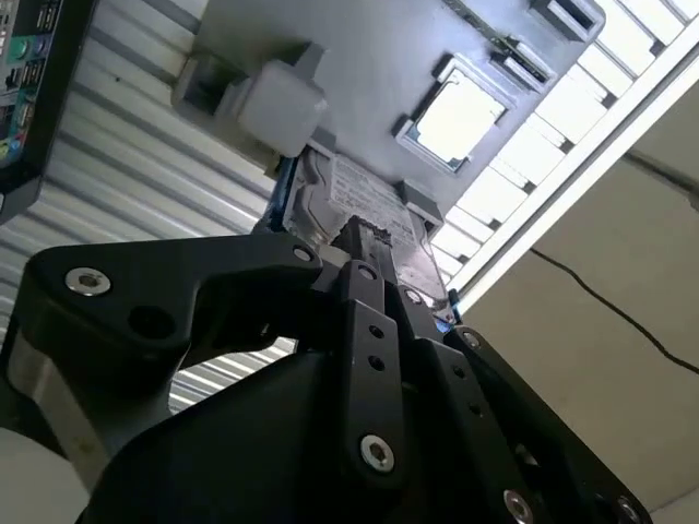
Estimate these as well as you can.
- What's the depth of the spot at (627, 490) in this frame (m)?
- about 0.083 m
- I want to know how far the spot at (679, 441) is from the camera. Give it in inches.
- about 67.1 in
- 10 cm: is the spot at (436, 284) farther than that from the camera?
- yes
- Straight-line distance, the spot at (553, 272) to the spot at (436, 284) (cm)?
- about 126.6 cm
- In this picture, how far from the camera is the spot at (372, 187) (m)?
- about 0.293 m
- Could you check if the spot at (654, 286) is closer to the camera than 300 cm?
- yes
